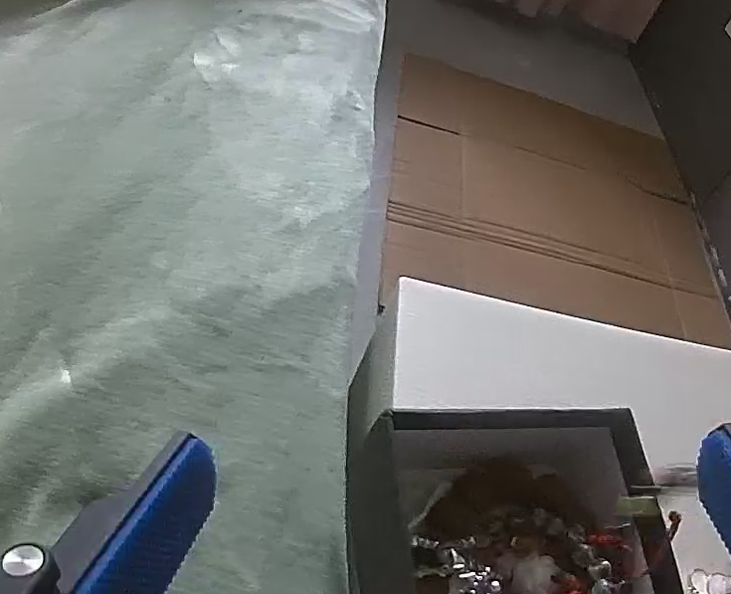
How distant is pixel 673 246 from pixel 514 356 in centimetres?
99.4

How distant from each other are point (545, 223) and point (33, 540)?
100.6 cm

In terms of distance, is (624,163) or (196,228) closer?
(196,228)

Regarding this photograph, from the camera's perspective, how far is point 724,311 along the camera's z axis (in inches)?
41.20

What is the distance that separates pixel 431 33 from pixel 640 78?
63.6 cm

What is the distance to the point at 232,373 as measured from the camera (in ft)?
0.861

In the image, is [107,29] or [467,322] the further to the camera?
[107,29]

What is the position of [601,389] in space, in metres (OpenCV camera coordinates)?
(0.124, 0.051, 0.306)

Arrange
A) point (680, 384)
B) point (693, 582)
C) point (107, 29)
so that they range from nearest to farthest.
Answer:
point (693, 582) < point (680, 384) < point (107, 29)

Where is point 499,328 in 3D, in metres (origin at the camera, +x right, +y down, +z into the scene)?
(0.070, 0.017, 0.313)

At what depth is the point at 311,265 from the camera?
0.312 metres

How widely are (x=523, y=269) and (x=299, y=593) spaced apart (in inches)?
32.86

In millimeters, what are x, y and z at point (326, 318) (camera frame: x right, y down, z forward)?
(-19, 11, 299)

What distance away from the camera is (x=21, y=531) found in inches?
7.73

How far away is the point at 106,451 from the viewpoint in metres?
0.226

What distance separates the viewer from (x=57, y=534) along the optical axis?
201 mm

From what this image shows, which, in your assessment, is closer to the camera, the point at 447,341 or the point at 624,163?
the point at 447,341

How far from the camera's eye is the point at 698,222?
1.194 metres

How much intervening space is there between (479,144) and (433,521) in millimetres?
1020

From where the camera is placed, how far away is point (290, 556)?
0.742 ft

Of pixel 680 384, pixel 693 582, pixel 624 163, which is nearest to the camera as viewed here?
pixel 693 582

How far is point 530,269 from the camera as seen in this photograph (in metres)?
0.988

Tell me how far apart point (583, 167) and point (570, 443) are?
3.565 feet
